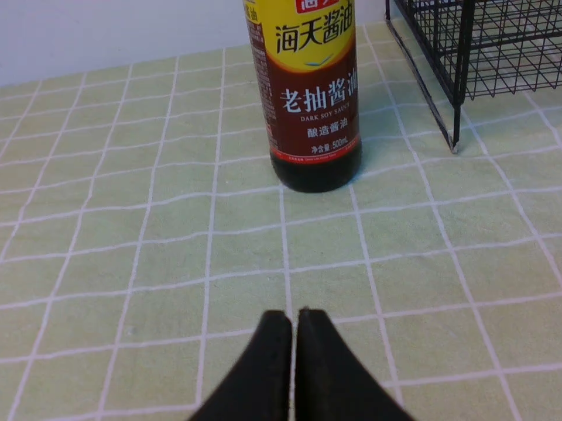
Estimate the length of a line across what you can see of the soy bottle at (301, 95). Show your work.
True span ≈ 5.9 cm
Opposite edges: (260, 97), (357, 93)
Apparent span = √((357 − 260)² + (97 − 93)²) = 97 px
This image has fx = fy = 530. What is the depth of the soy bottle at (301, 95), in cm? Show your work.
Distance from the camera = focal length × true span ÷ apparent span = 530 × 5.9 ÷ 97 = 32.2 cm
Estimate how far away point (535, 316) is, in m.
0.267
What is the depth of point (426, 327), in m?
0.270
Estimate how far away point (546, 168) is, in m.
0.346
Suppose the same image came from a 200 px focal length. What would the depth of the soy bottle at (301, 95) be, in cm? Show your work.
Distance from the camera = focal length × true span ÷ apparent span = 200 × 5.9 ÷ 97 = 12.2 cm
